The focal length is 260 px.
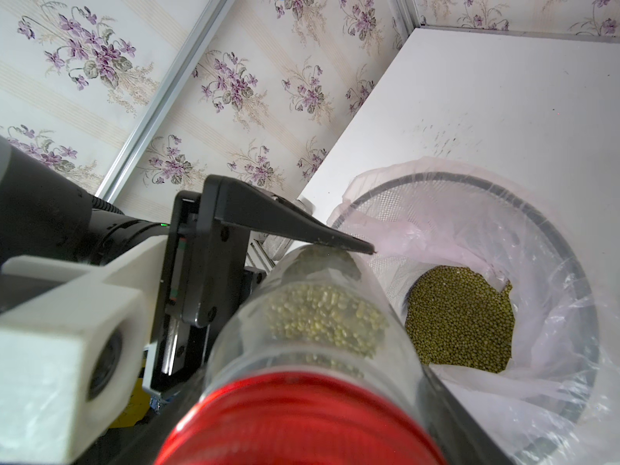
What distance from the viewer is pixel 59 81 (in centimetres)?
43.7

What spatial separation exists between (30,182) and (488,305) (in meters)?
0.489

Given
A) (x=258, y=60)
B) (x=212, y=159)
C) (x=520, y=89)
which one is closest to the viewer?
(x=520, y=89)

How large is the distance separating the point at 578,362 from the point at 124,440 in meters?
0.375

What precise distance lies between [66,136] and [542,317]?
2.331ft

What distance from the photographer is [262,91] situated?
0.617m

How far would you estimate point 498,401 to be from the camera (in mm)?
183

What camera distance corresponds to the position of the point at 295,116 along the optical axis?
0.694 metres

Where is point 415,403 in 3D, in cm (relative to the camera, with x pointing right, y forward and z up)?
(2.8, 6.8, -4.2)

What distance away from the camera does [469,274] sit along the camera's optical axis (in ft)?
1.347

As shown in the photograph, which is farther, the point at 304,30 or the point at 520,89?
the point at 304,30

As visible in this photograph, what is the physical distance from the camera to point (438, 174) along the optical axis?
24.4 cm

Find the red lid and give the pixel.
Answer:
(295, 423)

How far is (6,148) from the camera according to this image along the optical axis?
0.111m

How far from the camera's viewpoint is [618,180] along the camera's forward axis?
362 mm

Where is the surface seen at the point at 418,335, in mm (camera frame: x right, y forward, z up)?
(183, 435, -161)

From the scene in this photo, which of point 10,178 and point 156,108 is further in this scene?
point 156,108

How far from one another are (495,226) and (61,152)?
0.680 m
